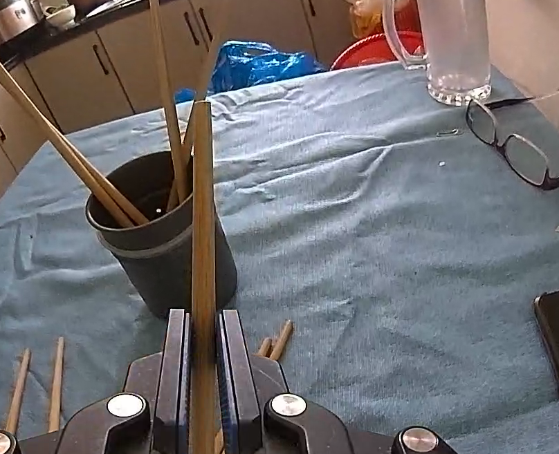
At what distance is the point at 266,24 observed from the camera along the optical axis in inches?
52.65

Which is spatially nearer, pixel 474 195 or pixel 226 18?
pixel 474 195

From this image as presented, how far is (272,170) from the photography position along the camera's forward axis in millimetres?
418

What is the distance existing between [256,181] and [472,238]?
209 millimetres

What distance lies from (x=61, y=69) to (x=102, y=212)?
4.834 feet

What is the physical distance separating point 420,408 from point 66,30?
1.619m

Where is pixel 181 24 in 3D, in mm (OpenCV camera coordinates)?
(-318, -705, 1328)

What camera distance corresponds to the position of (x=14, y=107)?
51.42 inches

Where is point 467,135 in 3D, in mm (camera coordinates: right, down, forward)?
(192, -88, 392)

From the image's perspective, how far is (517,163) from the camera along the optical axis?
34.2 centimetres

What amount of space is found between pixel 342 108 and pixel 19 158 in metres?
1.315

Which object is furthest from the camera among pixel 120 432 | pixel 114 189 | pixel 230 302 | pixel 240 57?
pixel 240 57

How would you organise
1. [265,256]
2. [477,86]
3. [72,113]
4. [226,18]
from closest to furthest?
[265,256], [477,86], [226,18], [72,113]

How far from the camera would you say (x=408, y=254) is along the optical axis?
0.997 feet

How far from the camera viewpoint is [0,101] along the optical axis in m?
1.222

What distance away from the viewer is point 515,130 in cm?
37.5

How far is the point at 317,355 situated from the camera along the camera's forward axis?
0.853 ft

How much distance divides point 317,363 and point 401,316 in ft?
0.205

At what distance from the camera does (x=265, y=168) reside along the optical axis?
42.2cm

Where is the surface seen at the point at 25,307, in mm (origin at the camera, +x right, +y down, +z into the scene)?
(-231, 78, 338)

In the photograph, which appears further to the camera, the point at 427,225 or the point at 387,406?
the point at 427,225

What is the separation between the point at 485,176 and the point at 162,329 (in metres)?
0.297

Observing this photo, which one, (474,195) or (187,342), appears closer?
(187,342)
